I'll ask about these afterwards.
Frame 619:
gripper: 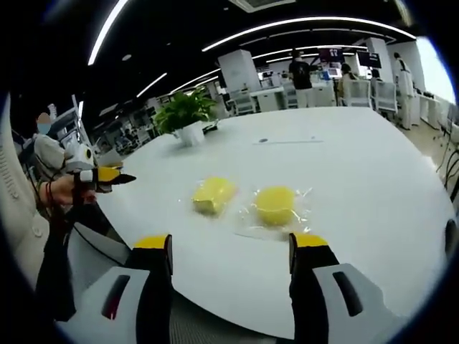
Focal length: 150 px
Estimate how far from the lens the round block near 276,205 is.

I'd estimate 26.5 centimetres.

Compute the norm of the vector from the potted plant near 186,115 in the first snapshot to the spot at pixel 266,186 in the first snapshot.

Looks like 62.7 centimetres.

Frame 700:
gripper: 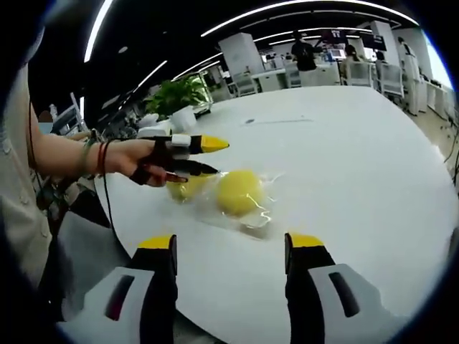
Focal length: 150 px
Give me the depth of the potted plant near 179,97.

Close to 73.4 centimetres.

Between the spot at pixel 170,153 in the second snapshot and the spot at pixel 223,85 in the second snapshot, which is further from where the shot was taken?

That's the spot at pixel 223,85 in the second snapshot.

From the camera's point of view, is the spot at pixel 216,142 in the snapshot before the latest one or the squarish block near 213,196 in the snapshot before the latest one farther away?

The spot at pixel 216,142 in the snapshot before the latest one is deeper.

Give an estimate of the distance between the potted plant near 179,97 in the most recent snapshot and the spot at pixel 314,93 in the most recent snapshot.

Approximately 75.6 centimetres.

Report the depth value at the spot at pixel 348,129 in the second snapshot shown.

Roughly 32.0 centimetres from the viewpoint.

